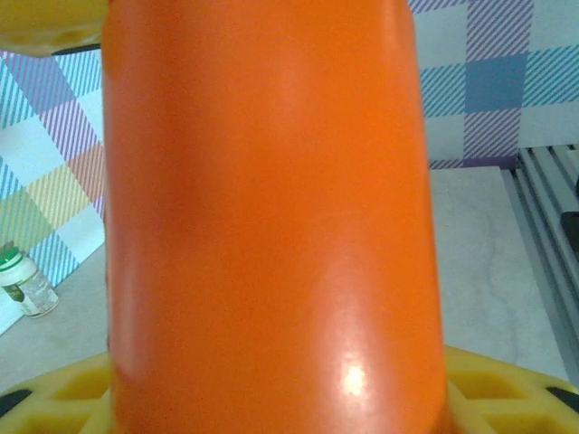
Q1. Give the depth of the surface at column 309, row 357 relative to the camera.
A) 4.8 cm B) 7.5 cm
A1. A

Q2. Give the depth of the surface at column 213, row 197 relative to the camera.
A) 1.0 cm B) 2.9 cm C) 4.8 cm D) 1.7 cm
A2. C

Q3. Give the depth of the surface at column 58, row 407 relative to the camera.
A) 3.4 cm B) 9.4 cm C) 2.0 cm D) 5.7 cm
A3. D

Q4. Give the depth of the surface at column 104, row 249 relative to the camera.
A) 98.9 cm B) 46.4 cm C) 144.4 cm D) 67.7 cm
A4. D

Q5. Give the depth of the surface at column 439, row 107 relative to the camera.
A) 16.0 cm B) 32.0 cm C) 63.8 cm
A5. C

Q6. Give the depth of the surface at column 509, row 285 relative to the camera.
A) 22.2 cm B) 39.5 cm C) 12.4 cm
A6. B

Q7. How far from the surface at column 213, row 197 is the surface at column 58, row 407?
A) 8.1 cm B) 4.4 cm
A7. B

